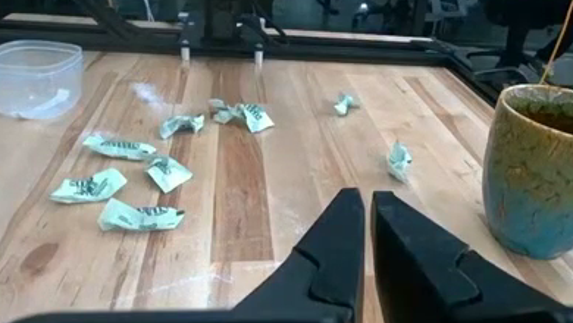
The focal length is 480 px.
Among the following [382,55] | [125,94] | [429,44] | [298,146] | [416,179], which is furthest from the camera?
[429,44]

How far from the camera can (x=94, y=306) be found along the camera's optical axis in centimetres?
29.8

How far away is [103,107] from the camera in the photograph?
0.54 m

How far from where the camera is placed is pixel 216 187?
41.7cm

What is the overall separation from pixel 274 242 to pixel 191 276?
0.06 meters

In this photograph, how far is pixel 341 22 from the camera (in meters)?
3.28

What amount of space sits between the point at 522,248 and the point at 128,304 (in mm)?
278

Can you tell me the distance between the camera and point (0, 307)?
11.57 inches

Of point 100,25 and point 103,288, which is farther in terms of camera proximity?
point 100,25

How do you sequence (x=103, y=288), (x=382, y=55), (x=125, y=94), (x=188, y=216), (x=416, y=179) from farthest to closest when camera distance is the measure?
(x=382, y=55) → (x=125, y=94) → (x=416, y=179) → (x=188, y=216) → (x=103, y=288)

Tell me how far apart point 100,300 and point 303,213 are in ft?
0.52

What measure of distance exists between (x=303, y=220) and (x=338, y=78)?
0.35 m

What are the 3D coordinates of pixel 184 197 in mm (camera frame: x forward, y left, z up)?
(401, 82, -29)

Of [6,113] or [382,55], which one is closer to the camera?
[6,113]

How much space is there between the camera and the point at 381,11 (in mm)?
3100

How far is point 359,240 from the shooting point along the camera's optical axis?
0.08m

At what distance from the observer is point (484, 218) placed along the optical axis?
0.40m

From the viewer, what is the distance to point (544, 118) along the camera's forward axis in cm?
35.3

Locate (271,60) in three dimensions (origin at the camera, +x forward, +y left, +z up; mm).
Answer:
(724, 22, 154)

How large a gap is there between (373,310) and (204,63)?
484 mm

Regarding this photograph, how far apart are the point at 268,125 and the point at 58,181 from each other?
208 millimetres

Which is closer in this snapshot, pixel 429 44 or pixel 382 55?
pixel 382 55

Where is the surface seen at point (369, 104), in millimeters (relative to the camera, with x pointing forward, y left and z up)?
(598, -107, 72)
